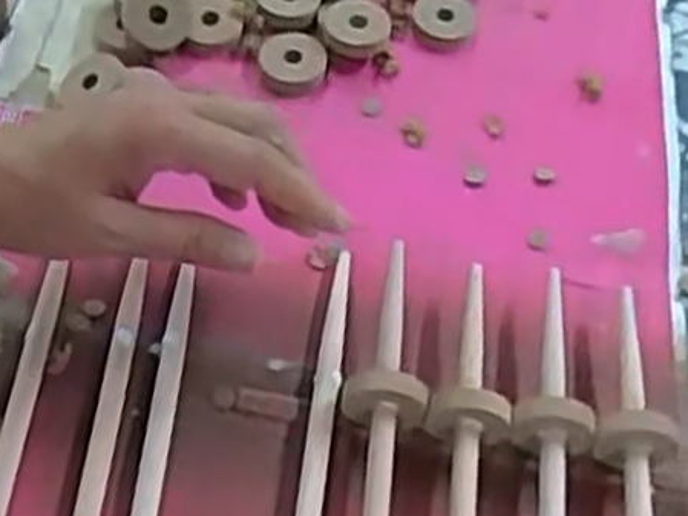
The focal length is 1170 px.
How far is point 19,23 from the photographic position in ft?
2.074

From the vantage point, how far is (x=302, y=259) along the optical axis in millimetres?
548

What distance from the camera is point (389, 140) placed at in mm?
599

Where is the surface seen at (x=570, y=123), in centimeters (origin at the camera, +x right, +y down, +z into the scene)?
(11.7, -6.9, 60.8)

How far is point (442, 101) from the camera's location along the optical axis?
0.604 metres

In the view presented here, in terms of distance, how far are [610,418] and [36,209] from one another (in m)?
0.246

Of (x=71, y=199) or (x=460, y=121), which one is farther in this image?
(x=460, y=121)

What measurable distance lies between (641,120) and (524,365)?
0.499ft

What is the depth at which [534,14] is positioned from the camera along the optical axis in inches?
25.96

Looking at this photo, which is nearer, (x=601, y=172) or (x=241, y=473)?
(x=241, y=473)

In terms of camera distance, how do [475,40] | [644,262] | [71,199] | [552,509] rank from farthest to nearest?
[475,40], [644,262], [552,509], [71,199]

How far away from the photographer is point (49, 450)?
476 millimetres

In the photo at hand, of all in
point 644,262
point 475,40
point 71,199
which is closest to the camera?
point 71,199

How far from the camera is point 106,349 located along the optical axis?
49.8 cm

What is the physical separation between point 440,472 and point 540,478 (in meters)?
0.041

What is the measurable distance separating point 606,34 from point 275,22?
0.602 ft

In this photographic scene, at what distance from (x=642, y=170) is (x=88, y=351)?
291mm

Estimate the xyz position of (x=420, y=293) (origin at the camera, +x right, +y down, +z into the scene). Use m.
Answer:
(0.037, 0.017, 0.559)

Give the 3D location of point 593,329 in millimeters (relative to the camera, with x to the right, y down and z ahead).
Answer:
(116, 33, 544)

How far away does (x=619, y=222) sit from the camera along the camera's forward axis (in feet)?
1.878

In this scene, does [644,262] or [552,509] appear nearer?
[552,509]

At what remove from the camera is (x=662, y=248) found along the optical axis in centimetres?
57.0
